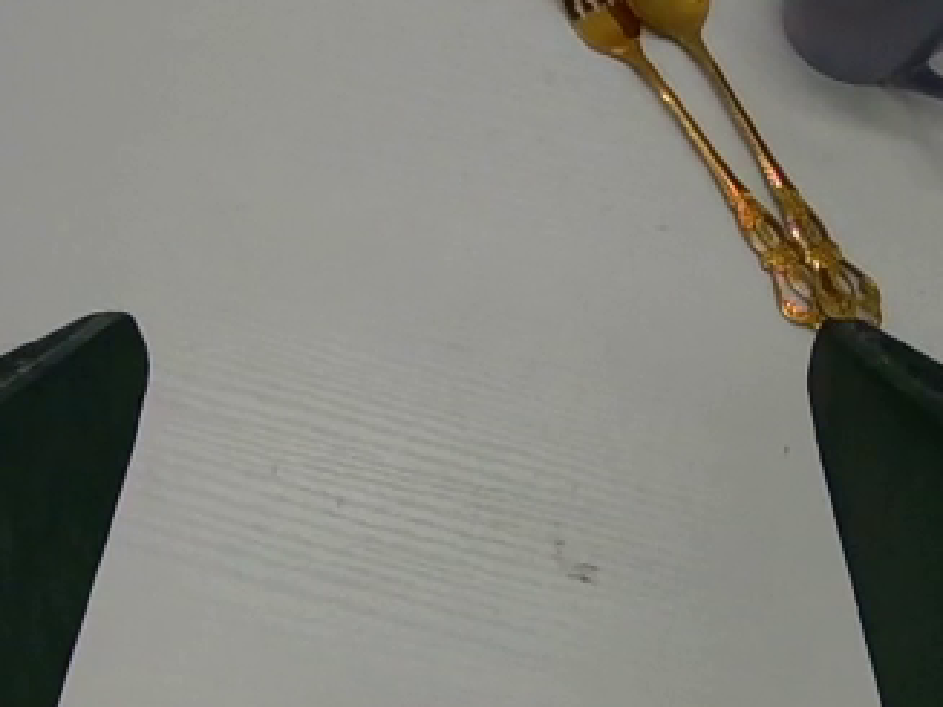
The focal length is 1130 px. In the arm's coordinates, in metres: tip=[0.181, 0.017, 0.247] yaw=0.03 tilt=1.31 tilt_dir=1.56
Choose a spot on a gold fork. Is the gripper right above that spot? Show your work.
Gold fork: pixel (624, 47)
Spot straight below the gripper: (408, 563)
Gap right in the picture ≈ 0.078 m
Gap up in the picture ≈ 0.200 m
Picture right, in the arm's axes = (cos(yaw), sin(yaw)) = (cos(0.03), sin(0.03)) = (1.000, 0.030)
Picture up, in the arm's axes = (-sin(yaw), cos(yaw)) = (-0.030, 1.000)
Move = gap right × picture right + gap up × picture up = 0.078 × (1.000, 0.030) + 0.200 × (-0.030, 1.000) = (0.072, 0.202) m
Goal = tip + move = (0.181, 0.017) + (0.072, 0.202) = (0.253, 0.219) m
Distance to move = √(0.072² + 0.202²) = 0.214 m
Lined up (within 0.02 m)? 0.214 ≥ 0.02, so no
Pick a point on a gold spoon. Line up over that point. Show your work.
Gold spoon: pixel (705, 62)
Spot straight below the gripper: (408, 563)
Gap right in the picture ≈ 0.111 m
Gap up in the picture ≈ 0.196 m
Picture right, in the arm's axes = (cos(yaw), sin(yaw)) = (cos(0.03), sin(0.03)) = (1.000, 0.030)
Picture up, in the arm's axes = (-sin(yaw), cos(yaw)) = (-0.030, 1.000)
Move = gap right × picture right + gap up × picture up = 0.111 × (1.000, 0.030) + 0.196 × (-0.030, 1.000) = (0.105, 0.199) m
Goal = tip + move = (0.181, 0.017) + (0.105, 0.199) = (0.286, 0.216) m
Distance to move = √(0.105² + 0.199²) = 0.225 m
Lined up to begin with (within 0.02 m)? 0.225 ≥ 0.02, so no
